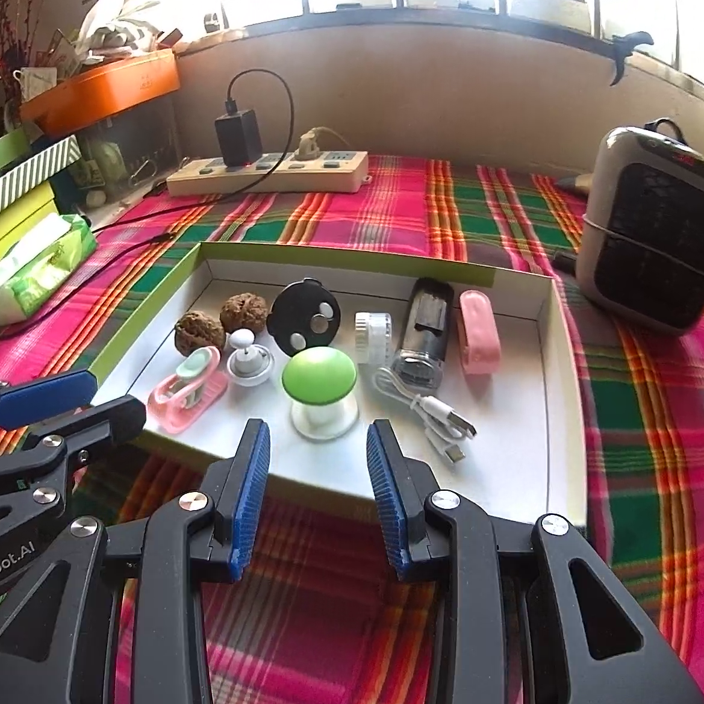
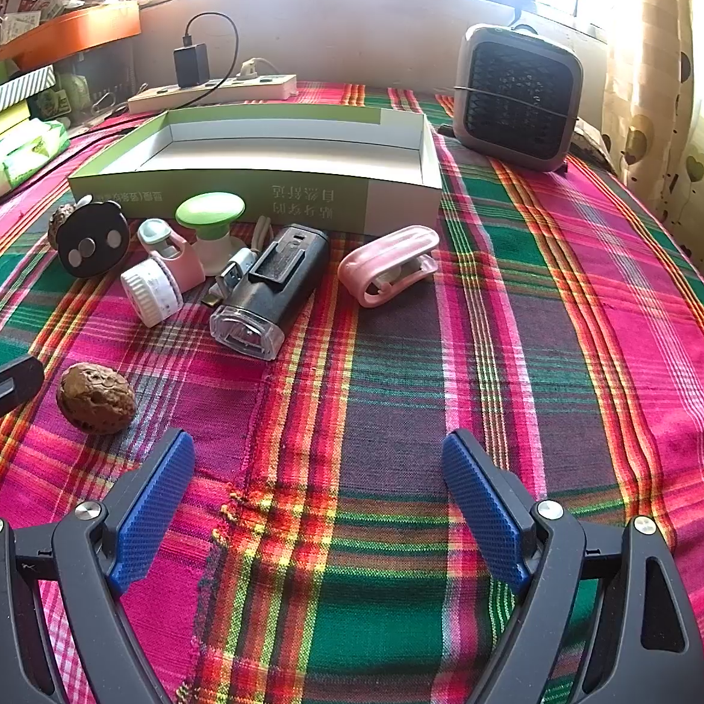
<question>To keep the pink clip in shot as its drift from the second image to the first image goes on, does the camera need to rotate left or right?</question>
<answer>left</answer>
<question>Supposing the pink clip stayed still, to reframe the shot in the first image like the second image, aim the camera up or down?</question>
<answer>down</answer>
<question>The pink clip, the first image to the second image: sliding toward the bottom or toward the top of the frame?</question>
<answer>toward the top</answer>
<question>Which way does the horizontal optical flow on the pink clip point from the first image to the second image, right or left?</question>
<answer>right</answer>
